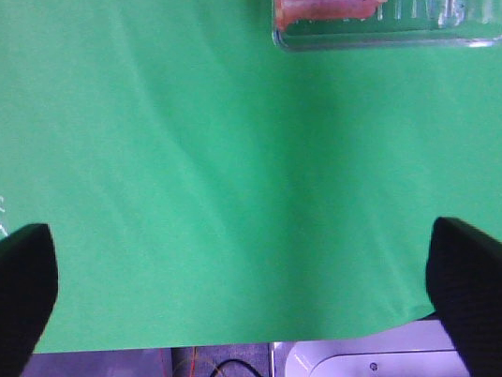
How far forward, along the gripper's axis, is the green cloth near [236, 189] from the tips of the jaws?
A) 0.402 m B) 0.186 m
B
